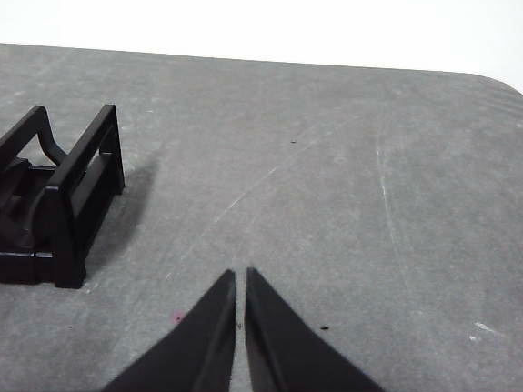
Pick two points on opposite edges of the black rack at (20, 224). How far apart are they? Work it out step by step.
Real size ≈ 12.7 cm
Edges: (30, 283), (32, 109)
Size in pixels = sqrt((32 - 30)^2 + (283 - 109)^2) = 174 px
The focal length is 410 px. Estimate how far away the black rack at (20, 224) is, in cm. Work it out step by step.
Distance = focal length * real size / size in pixels = 410 * 12.7 / 174 = 29.9 cm
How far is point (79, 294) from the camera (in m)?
0.262
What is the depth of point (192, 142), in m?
0.439
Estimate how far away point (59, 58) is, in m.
0.631
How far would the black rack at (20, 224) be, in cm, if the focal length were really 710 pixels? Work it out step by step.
Distance = focal length * real size / size in pixels = 710 * 12.7 / 174 = 51.8 cm
